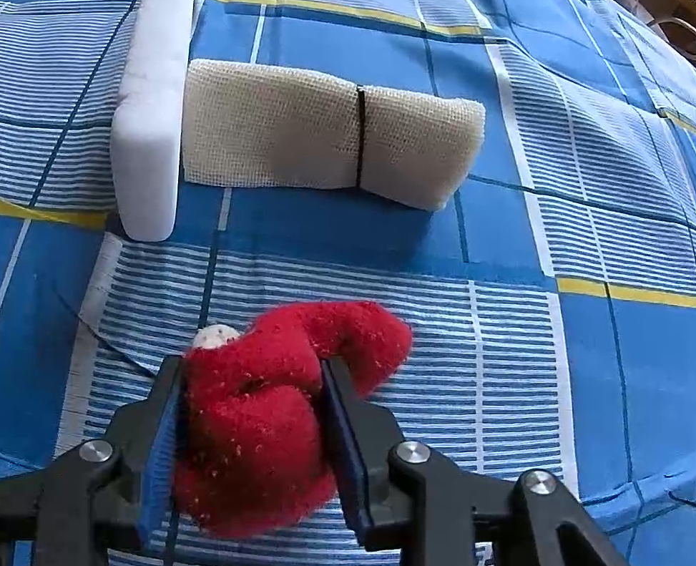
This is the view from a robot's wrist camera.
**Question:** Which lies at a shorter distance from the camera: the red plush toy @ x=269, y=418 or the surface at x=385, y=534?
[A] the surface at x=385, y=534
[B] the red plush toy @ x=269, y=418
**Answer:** A

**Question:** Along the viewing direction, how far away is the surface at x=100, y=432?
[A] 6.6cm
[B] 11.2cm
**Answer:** B

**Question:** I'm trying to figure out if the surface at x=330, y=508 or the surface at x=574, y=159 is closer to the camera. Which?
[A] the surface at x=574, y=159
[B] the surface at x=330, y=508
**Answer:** B

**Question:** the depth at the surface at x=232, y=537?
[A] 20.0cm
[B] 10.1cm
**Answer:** B

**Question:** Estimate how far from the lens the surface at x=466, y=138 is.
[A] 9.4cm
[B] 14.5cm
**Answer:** B

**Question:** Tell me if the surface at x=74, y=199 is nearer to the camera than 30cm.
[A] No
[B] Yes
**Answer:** B

